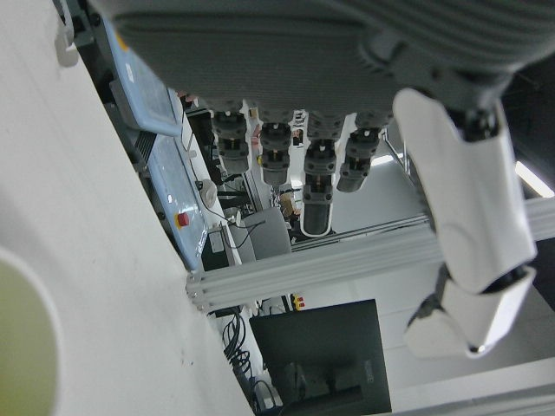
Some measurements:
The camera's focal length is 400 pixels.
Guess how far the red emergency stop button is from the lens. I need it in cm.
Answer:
Its depth is about 81.9 centimetres.
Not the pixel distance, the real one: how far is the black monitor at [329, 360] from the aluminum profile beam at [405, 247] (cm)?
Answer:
Around 61.3 centimetres.
